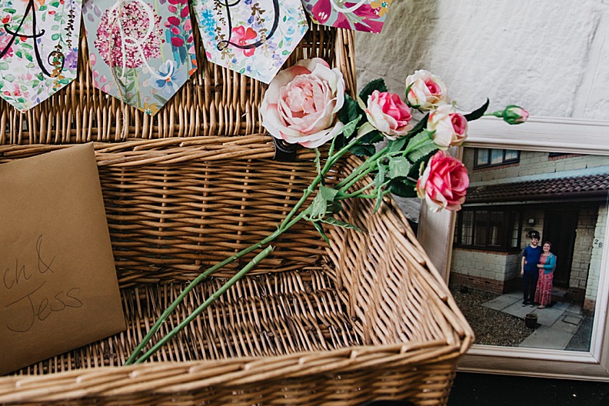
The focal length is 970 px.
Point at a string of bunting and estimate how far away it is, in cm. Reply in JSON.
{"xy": [118, 9], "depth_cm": 84.0}
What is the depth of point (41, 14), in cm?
82.5
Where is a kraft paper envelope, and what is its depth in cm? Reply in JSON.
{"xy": [14, 264], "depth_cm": 78.5}
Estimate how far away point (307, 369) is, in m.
0.63
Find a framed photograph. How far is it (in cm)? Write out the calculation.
Pixel: (542, 244)
Edge pixels: (527, 373), (558, 119)
Span in the image = √((558 - 527)² + (373 - 119)²) = 256 px
Actual span ≈ 21.2 cm
Distance = focal length · actual span / span in the image = 970 · 21.2 / 256 = 80.3 cm
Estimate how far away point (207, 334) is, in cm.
84.3
